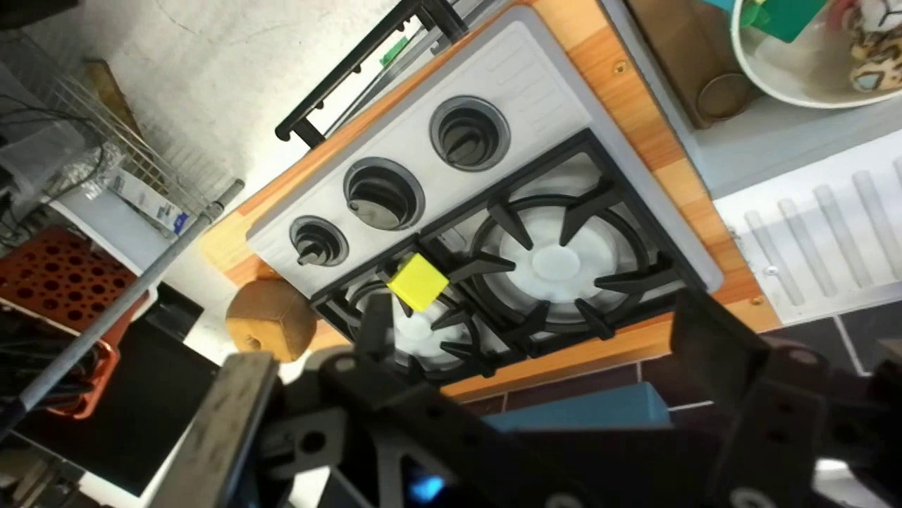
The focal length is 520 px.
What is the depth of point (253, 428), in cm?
9.2
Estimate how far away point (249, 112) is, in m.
1.051
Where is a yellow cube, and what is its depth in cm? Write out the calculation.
Location: (418, 283)
Edge pixels: (402, 301), (433, 266)
Span in pixels = √((433 - 402)² + (301 - 266)²) = 47 px
True span ≈ 3.1 cm
Depth = focal length × true span / span in pixels = 520 × 3.1 / 47 = 34.3 cm
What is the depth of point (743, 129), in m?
0.344
